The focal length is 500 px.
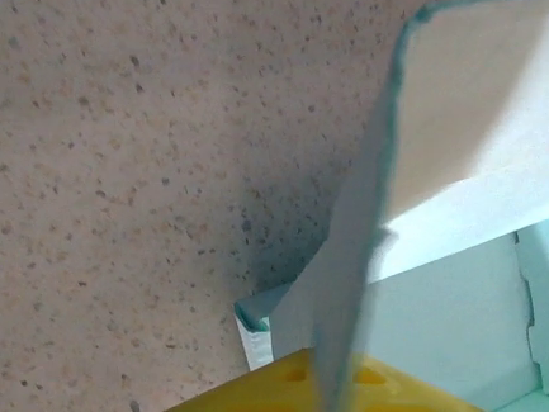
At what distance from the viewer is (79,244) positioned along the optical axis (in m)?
0.203

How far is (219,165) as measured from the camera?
8.61 inches

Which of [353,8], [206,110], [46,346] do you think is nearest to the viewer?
[46,346]

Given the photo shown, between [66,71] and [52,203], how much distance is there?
0.175 ft

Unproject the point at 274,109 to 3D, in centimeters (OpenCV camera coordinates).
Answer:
(0.0, -4.4, 22.6)

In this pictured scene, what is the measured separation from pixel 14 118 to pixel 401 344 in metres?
0.189

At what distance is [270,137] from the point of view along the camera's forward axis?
225mm

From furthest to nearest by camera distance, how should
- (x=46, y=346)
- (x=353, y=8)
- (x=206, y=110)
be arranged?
(x=353, y=8), (x=206, y=110), (x=46, y=346)

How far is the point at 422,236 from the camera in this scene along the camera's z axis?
6.47 inches

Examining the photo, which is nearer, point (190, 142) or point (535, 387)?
point (190, 142)

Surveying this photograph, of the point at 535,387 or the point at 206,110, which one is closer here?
the point at 206,110

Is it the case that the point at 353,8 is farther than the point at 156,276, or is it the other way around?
the point at 353,8

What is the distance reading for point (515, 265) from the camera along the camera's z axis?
0.801 feet

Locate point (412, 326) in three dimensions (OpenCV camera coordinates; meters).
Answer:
(0.065, 0.057, 0.227)

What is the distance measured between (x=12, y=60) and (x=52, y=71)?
0.015m

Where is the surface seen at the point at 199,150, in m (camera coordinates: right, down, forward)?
(-0.032, -0.024, 0.217)

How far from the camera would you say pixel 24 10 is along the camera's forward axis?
20.3 centimetres

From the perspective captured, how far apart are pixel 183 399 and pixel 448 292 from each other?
13.0 cm

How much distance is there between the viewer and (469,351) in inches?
9.35

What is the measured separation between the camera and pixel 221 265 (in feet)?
0.709

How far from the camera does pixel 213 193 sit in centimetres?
21.7

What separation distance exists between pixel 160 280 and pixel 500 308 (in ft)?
0.545

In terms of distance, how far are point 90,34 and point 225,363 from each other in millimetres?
148
